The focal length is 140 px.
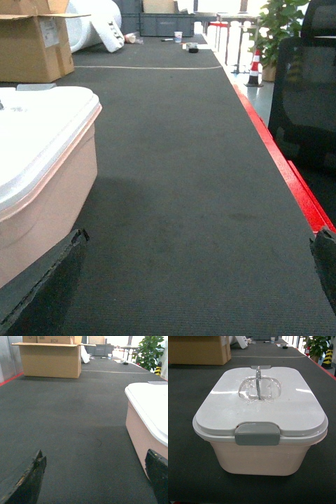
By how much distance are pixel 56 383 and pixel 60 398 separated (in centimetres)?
31.1

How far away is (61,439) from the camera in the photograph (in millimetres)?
459

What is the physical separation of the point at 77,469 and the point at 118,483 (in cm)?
10.4

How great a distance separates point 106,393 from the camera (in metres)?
0.864

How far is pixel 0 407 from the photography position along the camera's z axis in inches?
25.69

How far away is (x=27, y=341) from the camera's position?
3.580ft

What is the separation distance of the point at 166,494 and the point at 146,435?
0.259m

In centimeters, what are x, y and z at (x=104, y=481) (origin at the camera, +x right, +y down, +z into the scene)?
(4.7, 14.5, 32.7)

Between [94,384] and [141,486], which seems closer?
[141,486]

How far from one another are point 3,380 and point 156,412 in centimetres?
108.2

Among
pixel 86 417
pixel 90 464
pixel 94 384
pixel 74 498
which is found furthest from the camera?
pixel 94 384

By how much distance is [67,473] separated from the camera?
1.124 feet

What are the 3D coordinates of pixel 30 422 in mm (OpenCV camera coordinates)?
(-208, 9, 545)

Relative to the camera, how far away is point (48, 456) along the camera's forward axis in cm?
38.9

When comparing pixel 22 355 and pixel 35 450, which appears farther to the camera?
pixel 22 355

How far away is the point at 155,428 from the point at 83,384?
2.721 feet

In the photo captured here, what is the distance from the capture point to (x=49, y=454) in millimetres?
399

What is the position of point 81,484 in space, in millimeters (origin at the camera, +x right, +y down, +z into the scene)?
(-7, 147, 319)

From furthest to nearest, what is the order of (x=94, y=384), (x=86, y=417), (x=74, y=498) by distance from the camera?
(x=94, y=384) > (x=86, y=417) > (x=74, y=498)

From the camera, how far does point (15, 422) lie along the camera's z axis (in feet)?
1.768

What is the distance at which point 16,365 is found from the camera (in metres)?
1.210

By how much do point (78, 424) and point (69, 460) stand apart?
0.186 meters

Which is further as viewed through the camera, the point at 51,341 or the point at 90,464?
the point at 51,341
